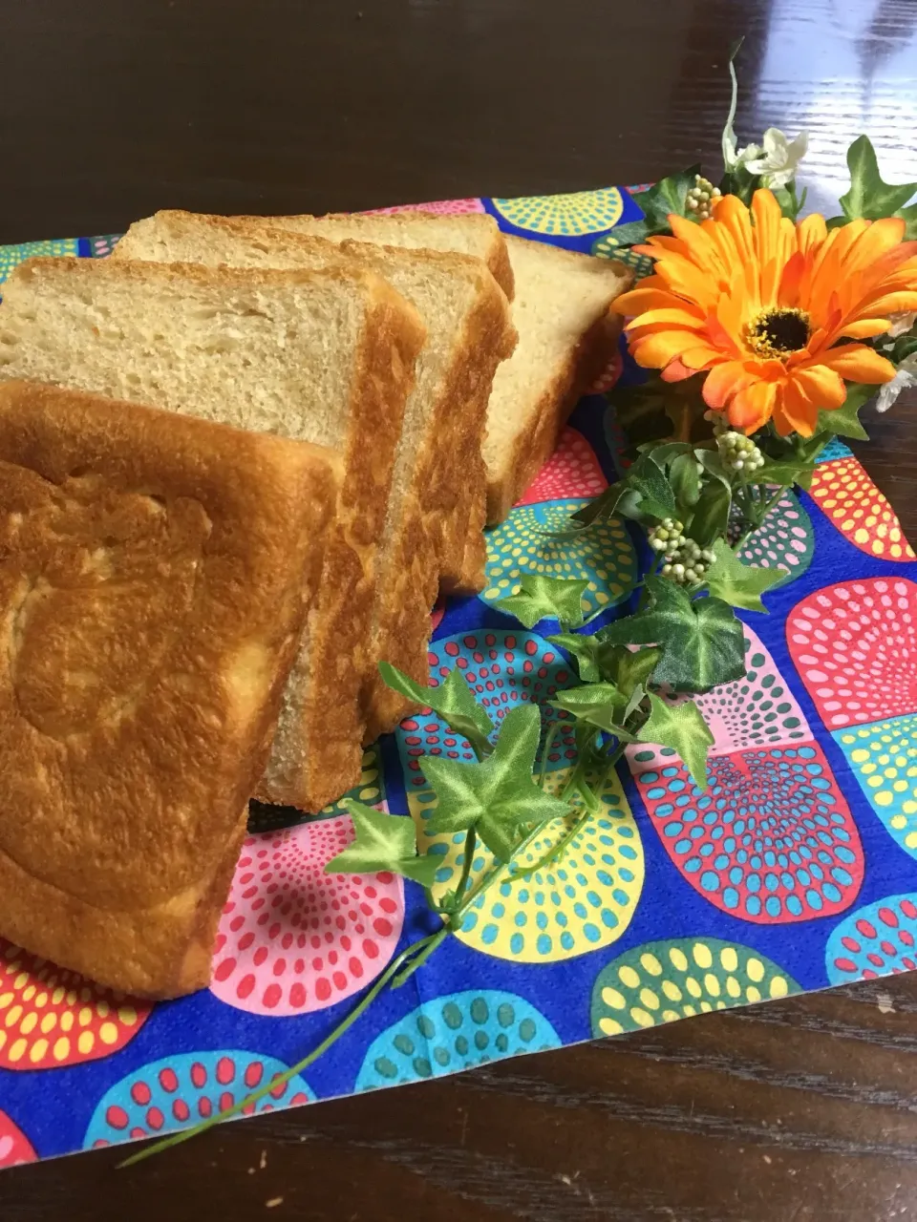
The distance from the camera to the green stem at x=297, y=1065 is 24.4 cm.
